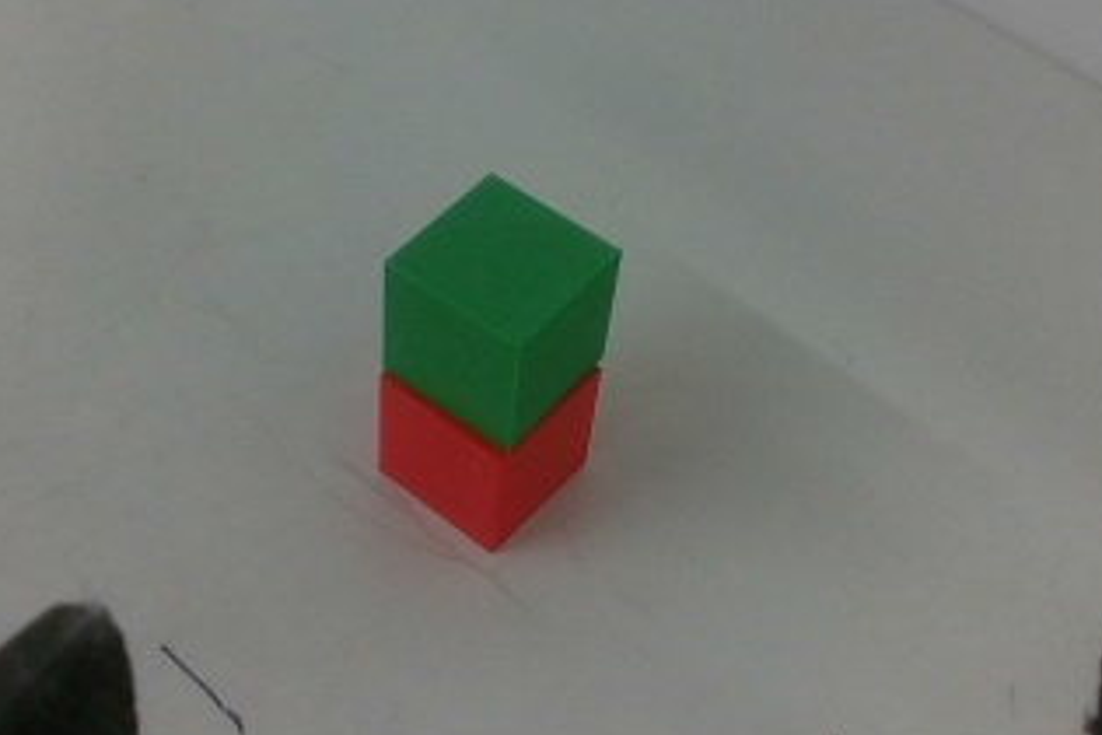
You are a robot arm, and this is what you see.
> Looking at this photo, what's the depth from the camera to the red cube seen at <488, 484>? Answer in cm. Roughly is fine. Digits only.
49
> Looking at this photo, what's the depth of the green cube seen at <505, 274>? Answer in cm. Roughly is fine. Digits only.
45
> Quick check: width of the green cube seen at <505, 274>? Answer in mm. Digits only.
67
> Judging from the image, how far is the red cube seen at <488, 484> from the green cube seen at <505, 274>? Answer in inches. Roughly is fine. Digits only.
3
